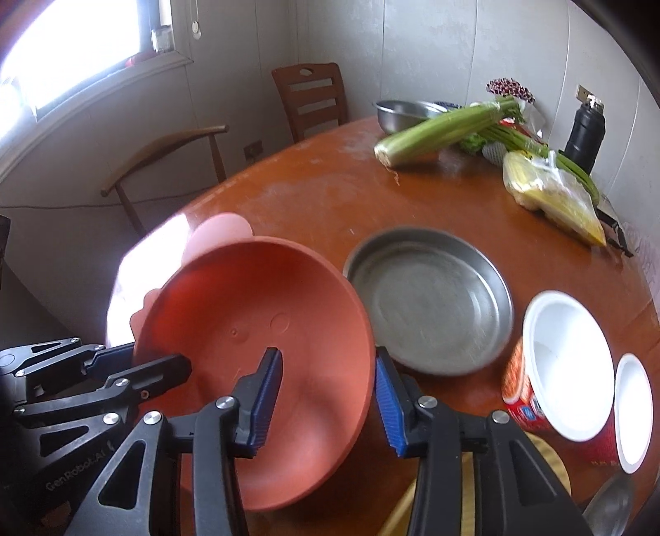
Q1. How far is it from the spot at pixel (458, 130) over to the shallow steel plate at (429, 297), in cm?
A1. Approximately 31.9cm

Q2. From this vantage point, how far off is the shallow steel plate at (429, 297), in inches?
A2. Approximately 7.7in

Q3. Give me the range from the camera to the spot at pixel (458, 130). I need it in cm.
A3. Approximately 31.3cm

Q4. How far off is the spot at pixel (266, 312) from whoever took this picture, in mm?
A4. Approximately 138mm

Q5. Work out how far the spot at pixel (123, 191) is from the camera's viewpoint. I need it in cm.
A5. Approximately 60.5cm

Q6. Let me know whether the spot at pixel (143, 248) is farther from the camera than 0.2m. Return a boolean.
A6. True

